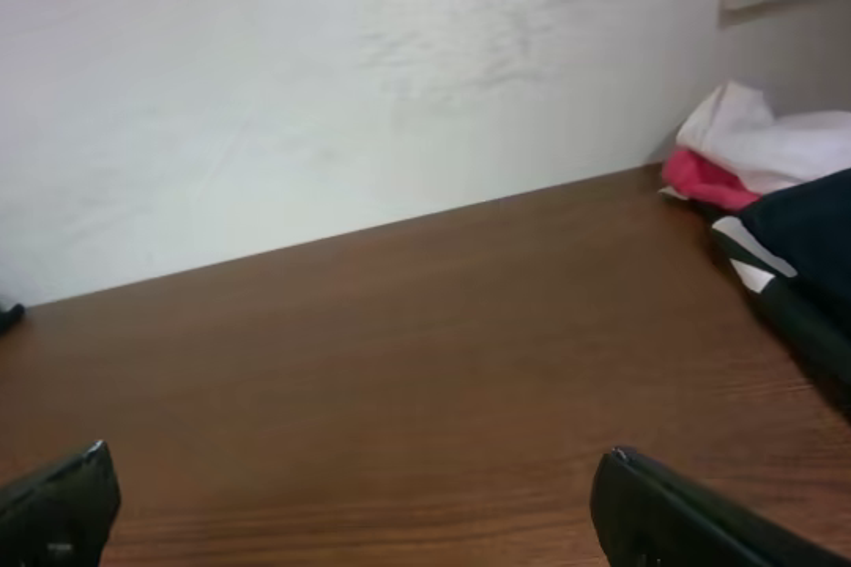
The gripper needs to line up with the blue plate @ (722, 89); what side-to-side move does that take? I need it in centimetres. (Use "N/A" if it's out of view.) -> N/A
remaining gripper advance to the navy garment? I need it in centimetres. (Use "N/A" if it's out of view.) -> 24.9 centimeters forward.
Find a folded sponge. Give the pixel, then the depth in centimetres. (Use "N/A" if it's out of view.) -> N/A
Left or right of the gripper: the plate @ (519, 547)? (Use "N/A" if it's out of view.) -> N/A
